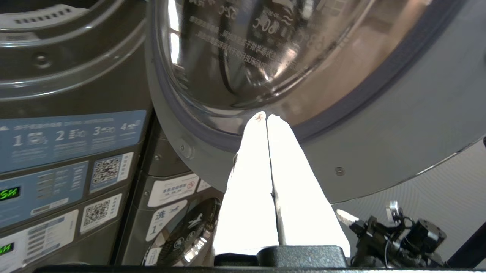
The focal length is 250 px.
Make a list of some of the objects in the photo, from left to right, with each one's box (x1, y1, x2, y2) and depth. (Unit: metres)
- gray washing machine: [0, 0, 152, 273], 0.429 m
- gray washing machine: [115, 120, 223, 266], 0.905 m

